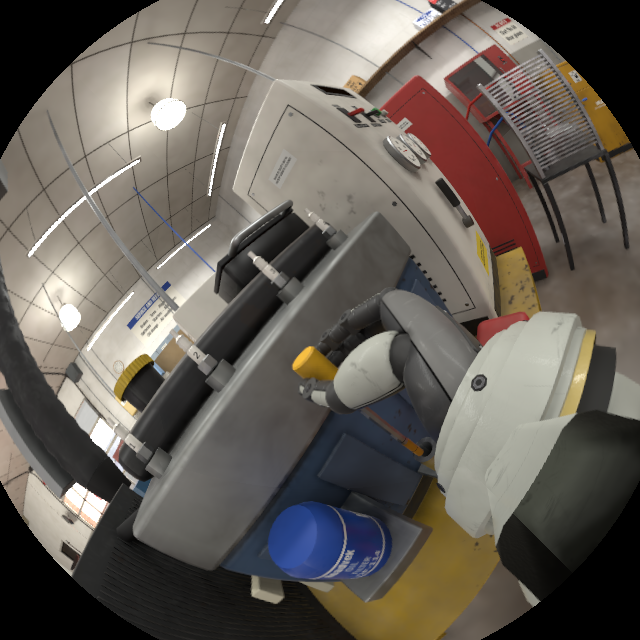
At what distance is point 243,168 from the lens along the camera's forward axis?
48.2 centimetres

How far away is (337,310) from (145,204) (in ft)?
13.97

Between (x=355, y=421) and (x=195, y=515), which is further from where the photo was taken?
(x=355, y=421)

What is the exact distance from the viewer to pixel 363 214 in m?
0.44

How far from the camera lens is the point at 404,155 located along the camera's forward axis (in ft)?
1.04

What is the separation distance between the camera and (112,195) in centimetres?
165.6

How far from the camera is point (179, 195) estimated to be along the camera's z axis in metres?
3.15

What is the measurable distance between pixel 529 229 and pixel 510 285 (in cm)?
53.6

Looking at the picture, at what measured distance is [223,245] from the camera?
5.19m

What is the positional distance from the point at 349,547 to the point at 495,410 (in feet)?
0.54

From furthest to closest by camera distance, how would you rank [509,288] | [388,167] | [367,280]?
[509,288] > [388,167] > [367,280]

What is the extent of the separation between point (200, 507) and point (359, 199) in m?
0.55

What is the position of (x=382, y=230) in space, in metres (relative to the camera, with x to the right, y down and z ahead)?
(0.100, -0.143, 0.315)

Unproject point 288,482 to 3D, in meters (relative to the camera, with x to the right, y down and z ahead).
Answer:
(-0.032, 0.167, 0.177)

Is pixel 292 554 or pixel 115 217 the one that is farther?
pixel 115 217

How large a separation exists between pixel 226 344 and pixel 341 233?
228 mm

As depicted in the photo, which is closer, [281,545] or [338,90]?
[281,545]

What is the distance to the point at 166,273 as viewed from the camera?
430.3 centimetres

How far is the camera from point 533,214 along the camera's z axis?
976 mm

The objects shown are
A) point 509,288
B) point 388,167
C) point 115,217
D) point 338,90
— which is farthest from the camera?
point 115,217

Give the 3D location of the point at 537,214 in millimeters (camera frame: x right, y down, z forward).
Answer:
(1736, -842, 933)

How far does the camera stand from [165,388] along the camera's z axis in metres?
0.21

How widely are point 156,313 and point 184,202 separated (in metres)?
2.59
